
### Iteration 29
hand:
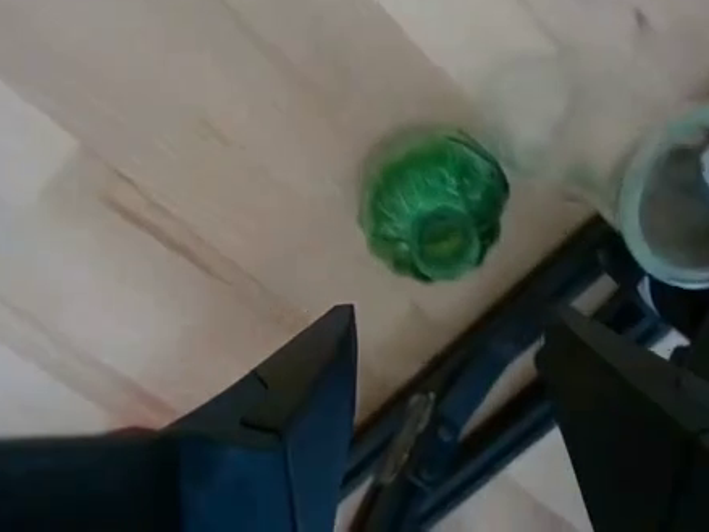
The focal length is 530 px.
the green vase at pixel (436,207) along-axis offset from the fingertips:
95 millimeters

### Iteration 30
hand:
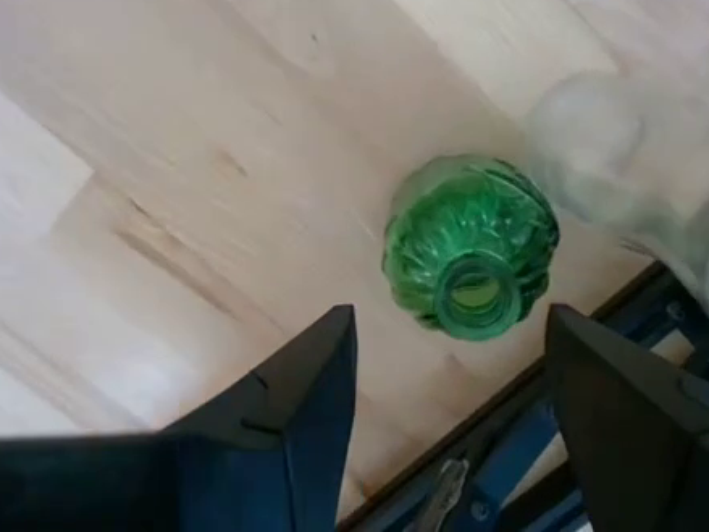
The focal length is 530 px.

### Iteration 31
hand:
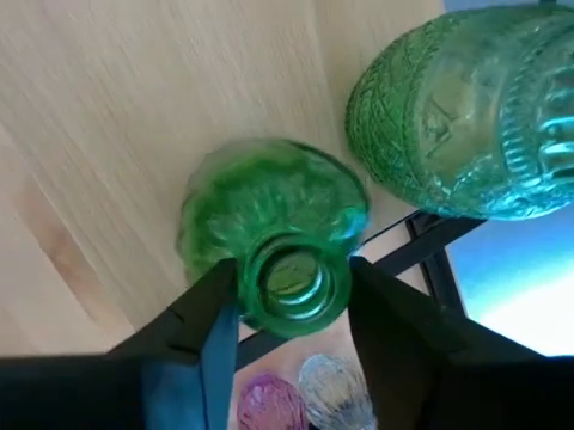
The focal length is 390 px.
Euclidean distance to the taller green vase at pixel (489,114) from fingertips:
73 millimeters

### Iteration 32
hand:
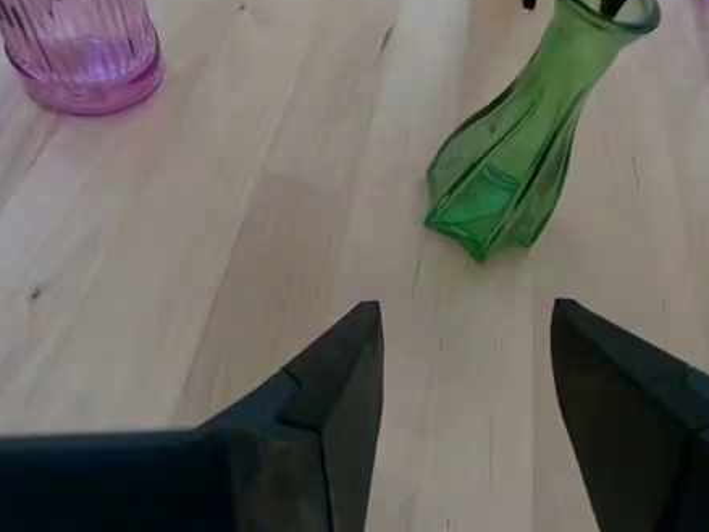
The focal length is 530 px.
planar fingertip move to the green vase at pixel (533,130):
Right 37 millimeters, up 24 millimeters
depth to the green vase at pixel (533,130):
205 millimeters

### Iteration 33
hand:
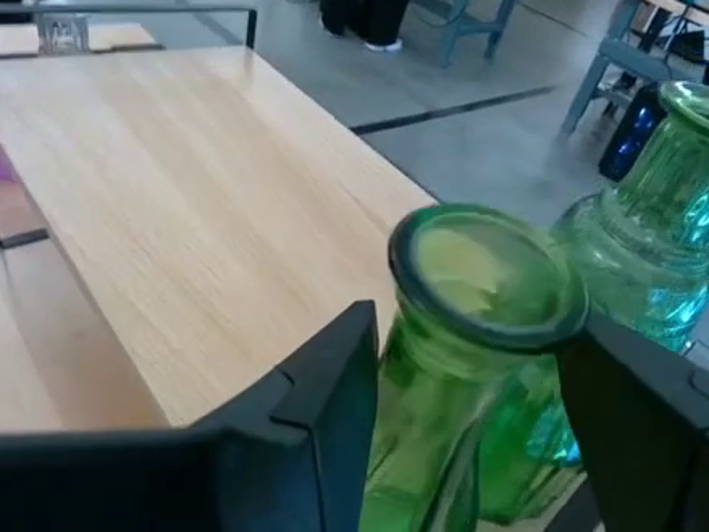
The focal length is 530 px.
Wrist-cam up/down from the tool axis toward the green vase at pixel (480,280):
Up
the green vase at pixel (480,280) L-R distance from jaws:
Right 2 millimeters

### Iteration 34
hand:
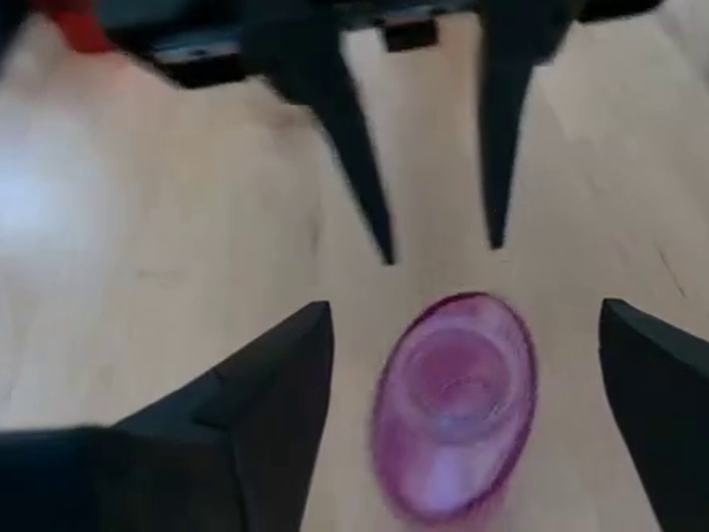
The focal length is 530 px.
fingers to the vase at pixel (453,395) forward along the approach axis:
29 millimeters
